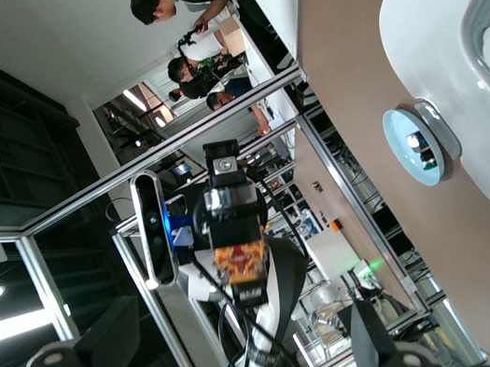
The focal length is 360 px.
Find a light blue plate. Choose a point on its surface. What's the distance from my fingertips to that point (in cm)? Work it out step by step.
Where the fingertips would meet: pixel (248, 307), depth: about 16.4 cm
Light blue plate: pixel (399, 123), depth: about 77.1 cm
Ahead = object depth - fingertip depth = 77.1 - 16.4 = 60.7 cm
Right of the fingertips: about 28.2 cm
Down from the fingertips: about -17.4 cm
Straight-line distance = sqrt(ahead^2 + right^2 + down^2) = sqrt(60.7^2 + 28.2^2 + (-17.4)^2) = 69.2 cm
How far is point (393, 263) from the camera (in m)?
1.947
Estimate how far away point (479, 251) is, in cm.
79.3
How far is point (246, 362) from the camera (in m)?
0.452
